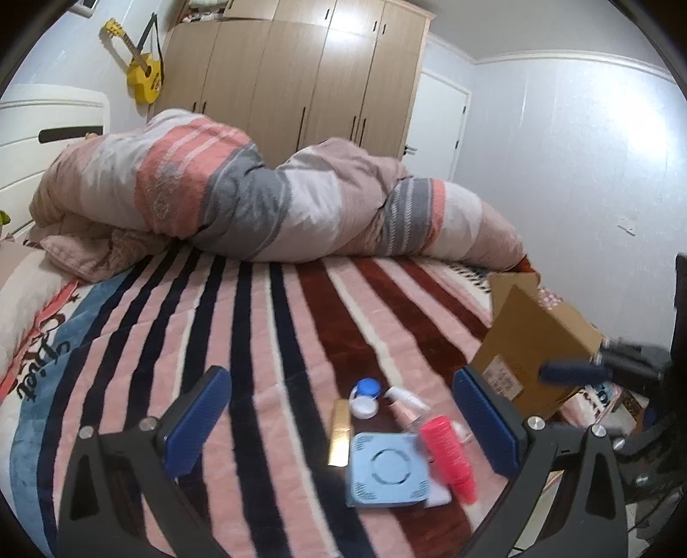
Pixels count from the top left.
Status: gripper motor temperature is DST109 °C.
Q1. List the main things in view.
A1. A striped bed with a bunched-up quilt, several small items, a cardboard box, a wooden wardrobe and a yellow guitar-shaped object are in view.

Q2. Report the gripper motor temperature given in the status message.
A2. DST109 °C

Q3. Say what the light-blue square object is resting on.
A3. The striped bed sheet

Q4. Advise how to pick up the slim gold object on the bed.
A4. Close the fingers gently across its narrow sides and lift it straight up.

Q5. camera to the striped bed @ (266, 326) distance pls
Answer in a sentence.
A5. The camera is 16.5 in from the striped bed @ (266, 326).

